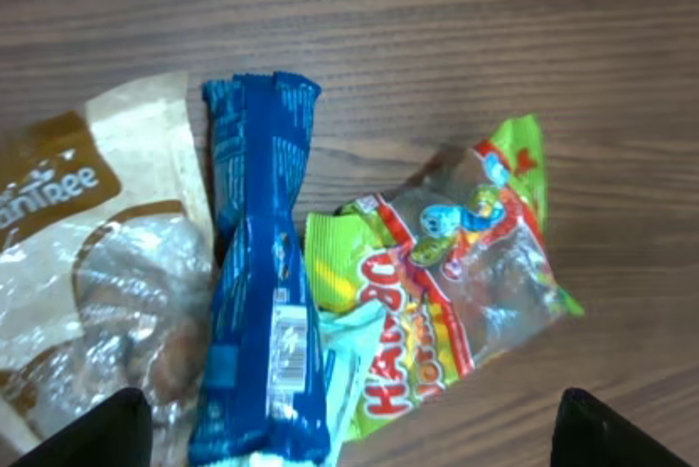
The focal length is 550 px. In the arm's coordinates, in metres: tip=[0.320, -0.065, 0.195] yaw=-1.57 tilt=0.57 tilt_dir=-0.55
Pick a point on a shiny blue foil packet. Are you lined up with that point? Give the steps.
Shiny blue foil packet: at (261, 391)
Where the gripper would land: (229, 311)
Gap right in the picture ≈ 0.012 m
Gap up in the picture ≈ -0.033 m
Picture right, in the arm's axes = (cos(yaw), sin(yaw)) = (cos(-1.57), sin(-1.57)) = (0.001, -1.000)
Picture up, in the arm's axes = (-sin(yaw), cos(yaw)) = (1.000, 0.001)
Move = gap right × picture right + gap up × picture up = 0.012 × (0.001, -1.000) + (-0.033) × (1.000, 0.001) = (-0.033, -0.012) m
Target = tip + move = (0.320, -0.065) + (-0.033, -0.012) = (0.287, -0.077) m
Length of the move = √((-0.033)² + (-0.012)²) = 0.035 m
Lined up (within 0.02 m)? 0.035 ≥ 0.02, so no
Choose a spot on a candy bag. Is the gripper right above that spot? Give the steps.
Candy bag: at (430, 248)
Where the gripper would land: (229, 311)
Gap right in the picture ≈ 0.106 m
Gap up in the picture ≈ 0.027 m
Picture right, in the arm's axes = (cos(yaw), sin(yaw)) = (cos(-1.57), sin(-1.57)) = (0.001, -1.000)
Picture up, in the arm's axes = (-sin(yaw), cos(yaw)) = (1.000, 0.001)
Move = gap right × picture right + gap up × picture up = 0.106 × (0.001, -1.000) + 0.027 × (1.000, 0.001) = (0.027, -0.106) m
Target = tip + move = (0.320, -0.065) + (0.027, -0.106) = (0.347, -0.171) m
Length of the move = √(0.027² + (-0.106)²) = 0.109 m
Lined up (within 0.02 m)? 0.109 ≥ 0.02, so no
